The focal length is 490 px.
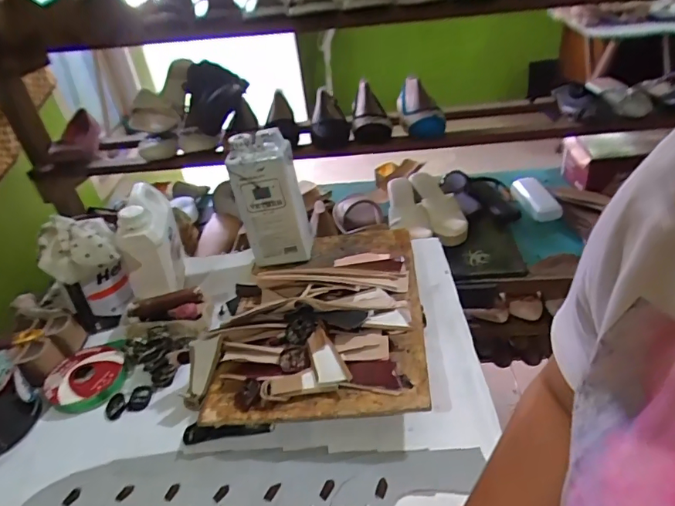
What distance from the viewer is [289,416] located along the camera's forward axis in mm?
532

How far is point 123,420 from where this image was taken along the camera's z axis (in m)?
0.608

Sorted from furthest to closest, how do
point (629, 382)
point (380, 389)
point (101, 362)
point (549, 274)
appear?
1. point (549, 274)
2. point (101, 362)
3. point (380, 389)
4. point (629, 382)

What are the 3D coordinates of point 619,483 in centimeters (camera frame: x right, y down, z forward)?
(11.3, 9.2, 19.4)

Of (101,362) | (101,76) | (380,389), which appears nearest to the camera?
(380,389)

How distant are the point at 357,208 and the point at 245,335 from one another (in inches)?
22.41

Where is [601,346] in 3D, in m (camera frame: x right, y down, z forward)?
(0.115, 0.041, 0.213)

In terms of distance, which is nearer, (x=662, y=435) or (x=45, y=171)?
(x=662, y=435)

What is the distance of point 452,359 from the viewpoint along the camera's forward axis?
640 mm

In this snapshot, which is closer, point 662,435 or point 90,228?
point 662,435

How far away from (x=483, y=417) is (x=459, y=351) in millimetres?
111

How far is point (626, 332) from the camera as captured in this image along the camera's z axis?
0.679 ft

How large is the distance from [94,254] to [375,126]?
53.6 centimetres

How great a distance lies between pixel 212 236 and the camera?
45.19 inches

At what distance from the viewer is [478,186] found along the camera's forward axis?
1.175 meters

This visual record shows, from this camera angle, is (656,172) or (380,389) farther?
(380,389)

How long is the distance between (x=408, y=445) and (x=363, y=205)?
65.6 cm

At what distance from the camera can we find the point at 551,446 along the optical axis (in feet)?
1.212

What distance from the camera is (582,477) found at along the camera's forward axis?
0.214m

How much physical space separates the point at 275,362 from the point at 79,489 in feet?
0.828

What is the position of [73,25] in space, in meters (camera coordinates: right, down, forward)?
(-0.531, -0.458, 0.979)

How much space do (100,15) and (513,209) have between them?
93.2 cm

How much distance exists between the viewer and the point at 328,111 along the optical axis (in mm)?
923
